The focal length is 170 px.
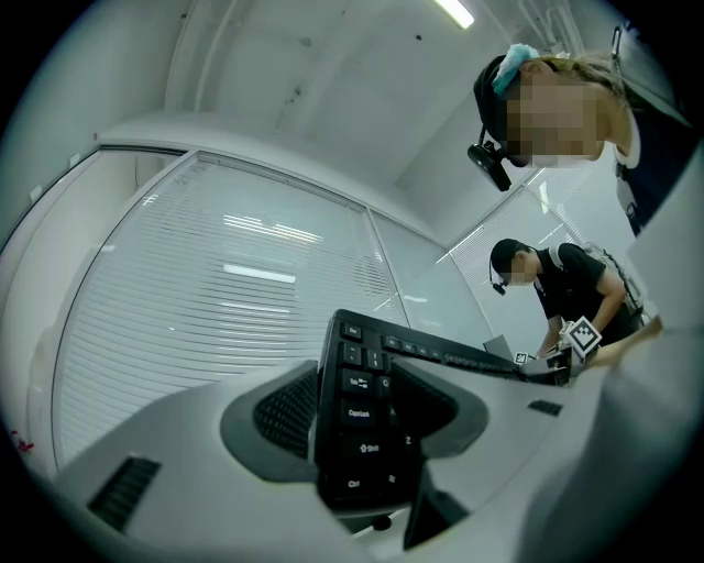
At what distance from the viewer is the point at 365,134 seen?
1.646 m

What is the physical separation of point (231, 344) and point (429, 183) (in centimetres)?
267.5

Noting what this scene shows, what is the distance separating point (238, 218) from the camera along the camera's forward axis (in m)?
0.572

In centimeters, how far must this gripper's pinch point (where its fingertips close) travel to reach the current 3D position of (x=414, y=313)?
77.7

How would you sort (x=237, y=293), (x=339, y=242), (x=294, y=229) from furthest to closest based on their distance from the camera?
1. (x=339, y=242)
2. (x=294, y=229)
3. (x=237, y=293)

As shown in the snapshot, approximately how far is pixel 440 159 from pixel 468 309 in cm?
205.8

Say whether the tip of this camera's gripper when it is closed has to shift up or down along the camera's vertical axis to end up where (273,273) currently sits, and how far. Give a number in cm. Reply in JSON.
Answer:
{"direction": "up", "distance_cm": 8.1}

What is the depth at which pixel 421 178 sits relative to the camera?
211.9 cm

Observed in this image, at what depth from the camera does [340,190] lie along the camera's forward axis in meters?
1.112

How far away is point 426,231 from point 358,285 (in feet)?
4.341

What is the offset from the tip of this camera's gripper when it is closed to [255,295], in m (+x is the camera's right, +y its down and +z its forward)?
(-0.308, -0.011, 0.354)

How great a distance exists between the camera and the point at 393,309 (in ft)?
2.490

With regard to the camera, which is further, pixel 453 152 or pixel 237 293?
pixel 453 152

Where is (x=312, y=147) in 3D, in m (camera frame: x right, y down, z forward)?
(-0.414, -1.351, 1.387)

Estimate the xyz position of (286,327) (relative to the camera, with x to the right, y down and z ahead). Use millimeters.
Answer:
(-200, 137, 464)

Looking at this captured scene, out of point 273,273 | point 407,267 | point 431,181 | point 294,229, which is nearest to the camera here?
point 273,273

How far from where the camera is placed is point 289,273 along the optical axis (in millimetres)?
575

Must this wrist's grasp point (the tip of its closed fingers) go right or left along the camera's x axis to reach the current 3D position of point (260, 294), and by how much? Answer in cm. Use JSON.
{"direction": "left", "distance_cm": 29.9}

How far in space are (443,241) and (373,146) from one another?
1.510 meters

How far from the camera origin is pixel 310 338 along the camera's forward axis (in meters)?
0.486

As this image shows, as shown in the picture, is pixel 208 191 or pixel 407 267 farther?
pixel 407 267

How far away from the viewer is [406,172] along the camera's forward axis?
216.8cm

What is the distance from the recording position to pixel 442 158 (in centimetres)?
184.2

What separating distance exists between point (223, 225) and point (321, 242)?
1.381 feet

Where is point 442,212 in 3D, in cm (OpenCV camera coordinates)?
(113.2, -87.7, 188.5)

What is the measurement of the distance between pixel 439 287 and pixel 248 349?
3.964 feet

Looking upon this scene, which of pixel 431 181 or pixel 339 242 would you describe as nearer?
pixel 339 242
